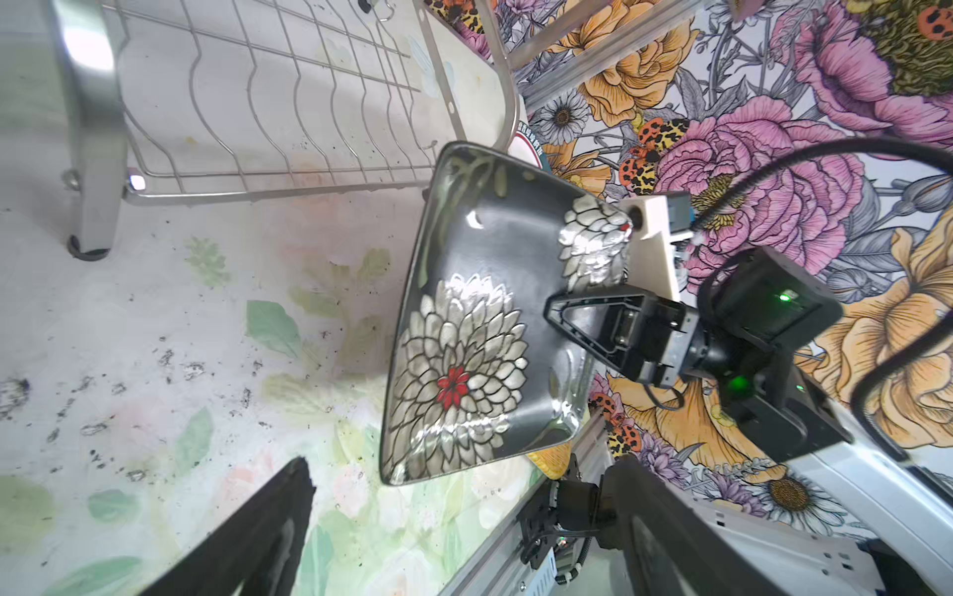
Distance from the end of the fingers to the dish rack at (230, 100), please. Answer in cm. Answer in a sentence.
The gap is 31.5 centimeters.
